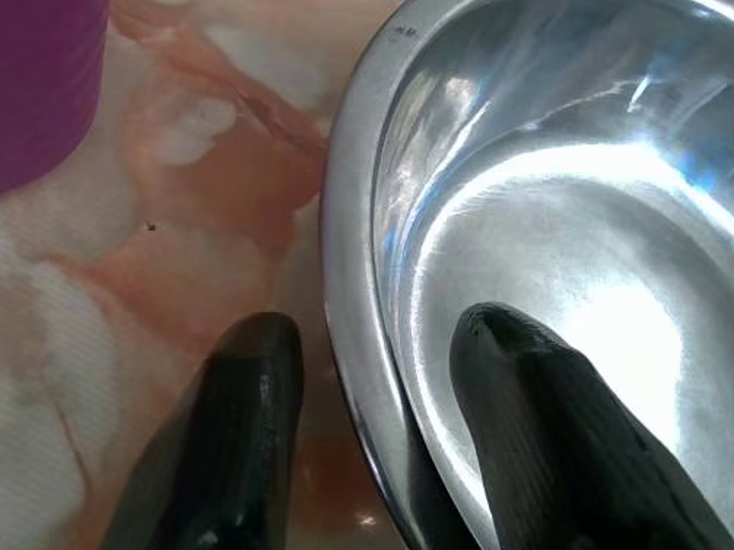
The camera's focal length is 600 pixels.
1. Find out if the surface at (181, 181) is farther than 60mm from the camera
yep
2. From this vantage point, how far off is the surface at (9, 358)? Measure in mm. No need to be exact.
103mm
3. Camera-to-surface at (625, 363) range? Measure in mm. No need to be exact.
153mm
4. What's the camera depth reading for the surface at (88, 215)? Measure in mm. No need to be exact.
120mm
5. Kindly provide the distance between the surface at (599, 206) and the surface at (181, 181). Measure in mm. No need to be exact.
117mm
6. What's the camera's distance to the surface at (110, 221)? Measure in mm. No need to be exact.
121mm
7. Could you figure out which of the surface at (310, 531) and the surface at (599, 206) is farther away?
the surface at (599, 206)
